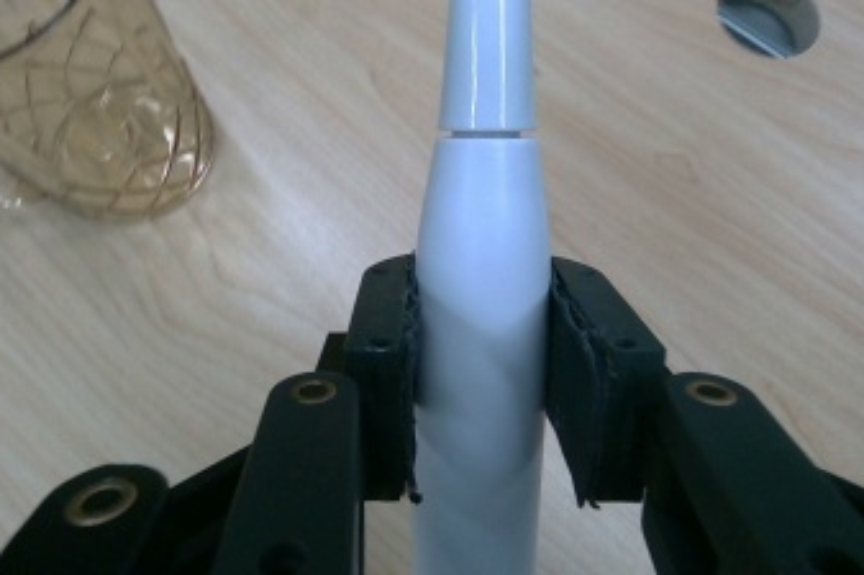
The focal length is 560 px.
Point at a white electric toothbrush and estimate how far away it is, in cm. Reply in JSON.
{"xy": [480, 247], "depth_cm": 8.7}
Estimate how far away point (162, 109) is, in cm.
18.8
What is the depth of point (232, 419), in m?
0.202
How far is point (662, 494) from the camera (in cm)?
7.0
